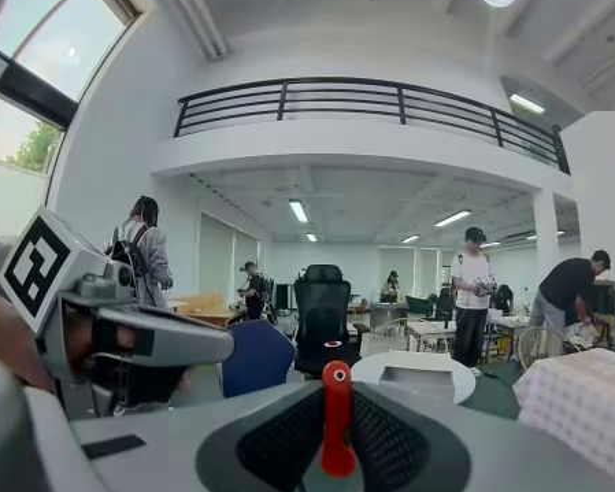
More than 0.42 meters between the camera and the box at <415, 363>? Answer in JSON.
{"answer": true}
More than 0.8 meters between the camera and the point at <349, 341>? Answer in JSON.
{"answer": true}
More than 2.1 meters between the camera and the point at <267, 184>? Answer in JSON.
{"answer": true}
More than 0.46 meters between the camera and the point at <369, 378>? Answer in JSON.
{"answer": true}
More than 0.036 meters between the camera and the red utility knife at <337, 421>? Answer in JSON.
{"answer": true}
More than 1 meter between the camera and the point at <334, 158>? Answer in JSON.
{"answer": true}
